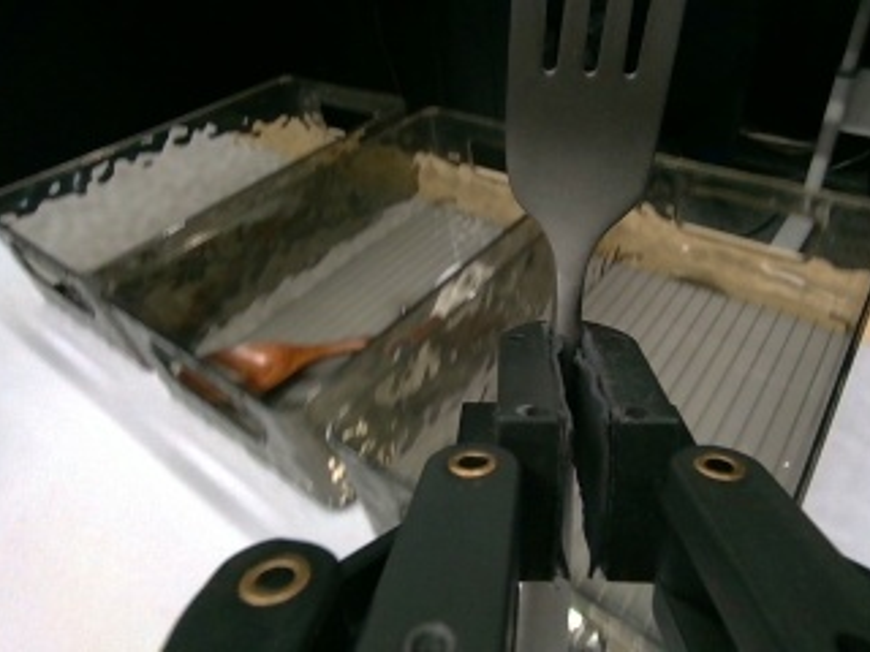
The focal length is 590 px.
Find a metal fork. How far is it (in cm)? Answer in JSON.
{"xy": [585, 115], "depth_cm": 8.9}
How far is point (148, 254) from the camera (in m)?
0.330
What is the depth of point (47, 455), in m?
0.321
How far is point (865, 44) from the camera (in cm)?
125.7
